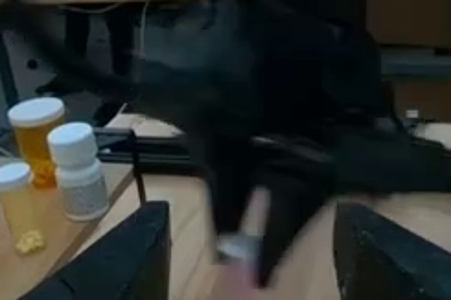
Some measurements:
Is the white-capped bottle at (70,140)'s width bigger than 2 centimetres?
yes
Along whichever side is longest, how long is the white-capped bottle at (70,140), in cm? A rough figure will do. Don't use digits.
eight centimetres
